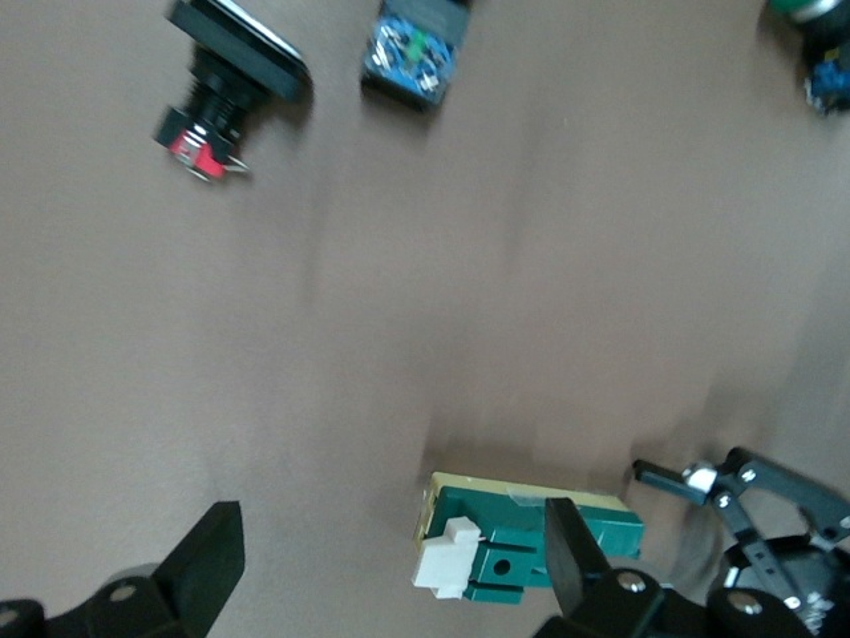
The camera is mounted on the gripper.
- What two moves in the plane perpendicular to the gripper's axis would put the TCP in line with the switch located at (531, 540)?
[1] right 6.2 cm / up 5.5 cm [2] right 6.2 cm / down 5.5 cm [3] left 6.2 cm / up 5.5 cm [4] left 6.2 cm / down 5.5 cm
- 2
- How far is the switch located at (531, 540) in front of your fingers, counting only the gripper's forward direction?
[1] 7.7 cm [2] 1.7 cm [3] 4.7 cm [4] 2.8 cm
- 1
